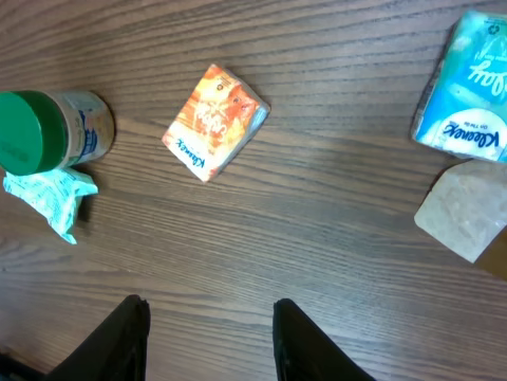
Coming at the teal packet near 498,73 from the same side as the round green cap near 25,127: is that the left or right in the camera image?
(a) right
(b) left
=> b
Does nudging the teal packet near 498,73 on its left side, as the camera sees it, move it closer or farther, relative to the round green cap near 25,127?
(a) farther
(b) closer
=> a
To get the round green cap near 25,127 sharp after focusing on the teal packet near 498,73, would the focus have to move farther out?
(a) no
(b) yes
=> b
